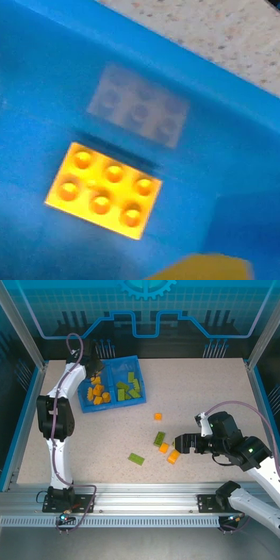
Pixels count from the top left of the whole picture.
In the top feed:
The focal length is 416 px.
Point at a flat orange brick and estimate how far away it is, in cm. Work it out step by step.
Pixel: (103, 190)
Endpoints: (57, 172), (151, 210)
Apparent size = √((151 − 57)² + (210 − 172)²) = 101 px
Real size ≈ 4.8 cm
Distance = focal length × real size ÷ apparent size = 416 × 4.8 ÷ 101 = 19.8 cm
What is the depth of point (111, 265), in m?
0.21
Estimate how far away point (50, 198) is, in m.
0.19
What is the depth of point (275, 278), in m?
0.16
